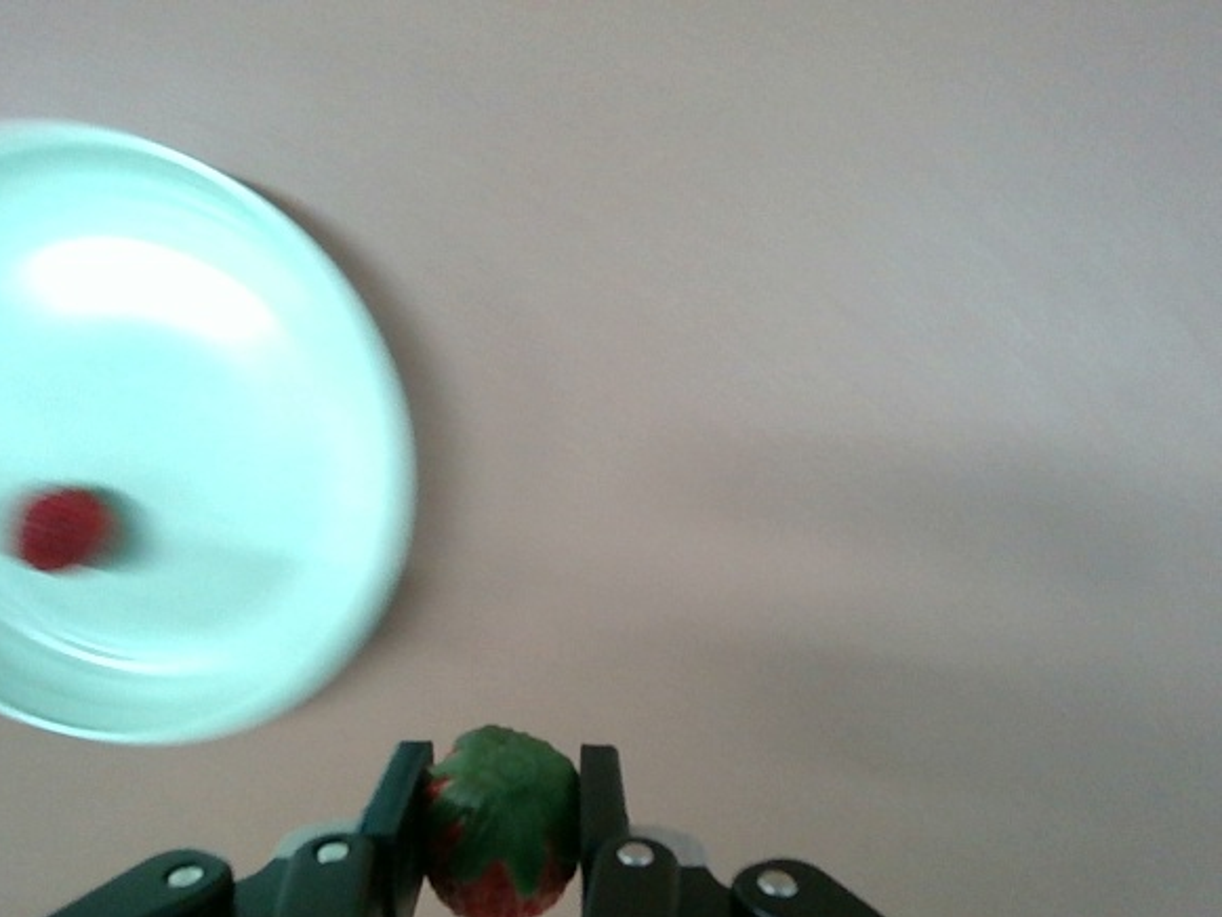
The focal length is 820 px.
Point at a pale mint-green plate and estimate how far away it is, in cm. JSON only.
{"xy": [102, 316], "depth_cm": 26.9}
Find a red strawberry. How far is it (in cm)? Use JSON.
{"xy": [66, 526], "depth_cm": 26.8}
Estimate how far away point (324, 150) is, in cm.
26.0
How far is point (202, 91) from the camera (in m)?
0.258
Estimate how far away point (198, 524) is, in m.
0.283
